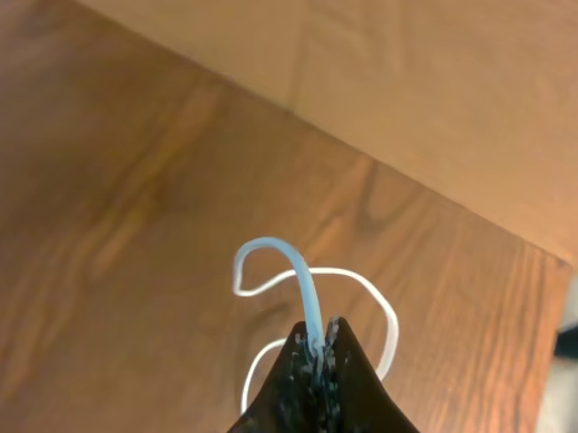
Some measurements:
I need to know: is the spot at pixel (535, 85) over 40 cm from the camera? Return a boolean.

False

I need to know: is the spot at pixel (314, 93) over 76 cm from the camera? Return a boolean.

False

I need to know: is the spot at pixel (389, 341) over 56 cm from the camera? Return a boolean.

False

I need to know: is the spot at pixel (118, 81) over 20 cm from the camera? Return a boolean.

True

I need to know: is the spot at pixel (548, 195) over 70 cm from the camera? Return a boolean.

False

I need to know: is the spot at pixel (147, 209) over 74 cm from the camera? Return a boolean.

False

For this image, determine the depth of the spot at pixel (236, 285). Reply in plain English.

Estimated at 41.5 cm.

